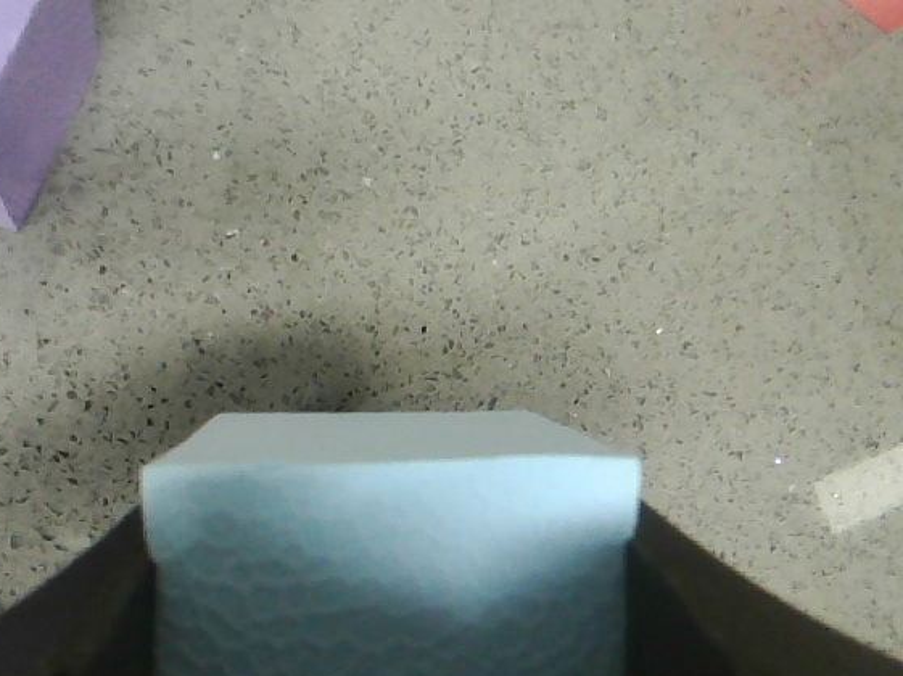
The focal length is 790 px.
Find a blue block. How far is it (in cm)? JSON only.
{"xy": [393, 586], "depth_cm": 9.2}
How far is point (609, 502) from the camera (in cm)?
9.5
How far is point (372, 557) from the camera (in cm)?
9.2
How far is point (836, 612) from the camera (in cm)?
26.9
